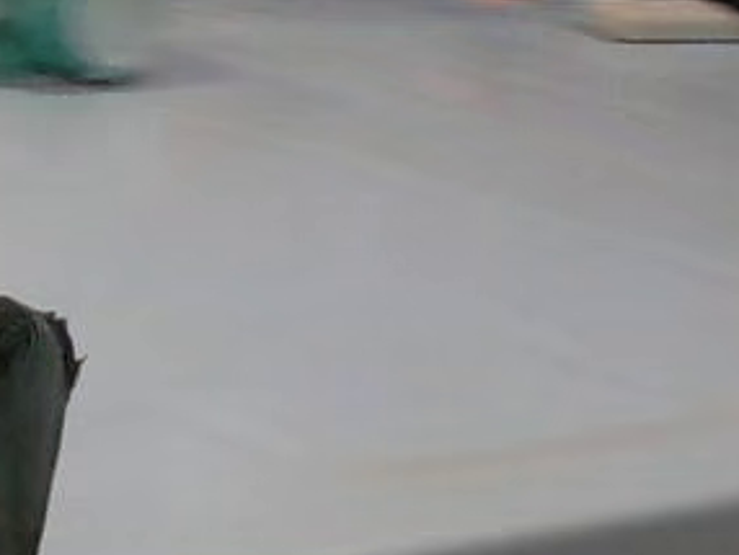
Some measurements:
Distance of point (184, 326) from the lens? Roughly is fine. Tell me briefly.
The camera is 34cm from point (184, 326).

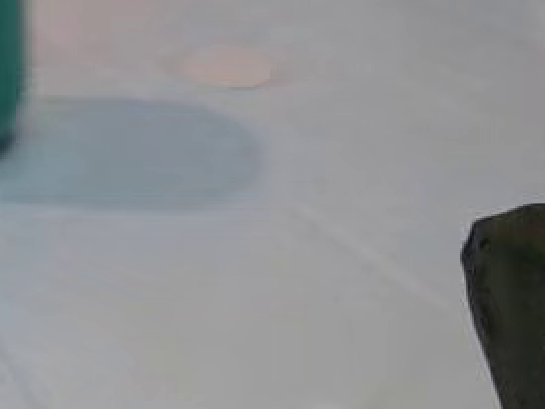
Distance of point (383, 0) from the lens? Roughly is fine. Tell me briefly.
The camera is 46cm from point (383, 0).

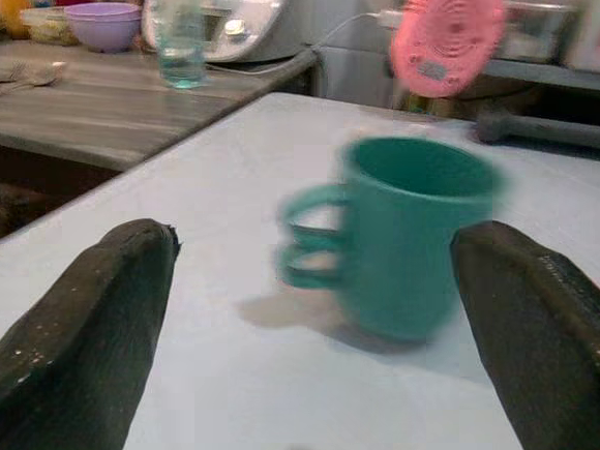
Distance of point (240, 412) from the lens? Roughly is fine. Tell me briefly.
The camera is 19cm from point (240, 412).

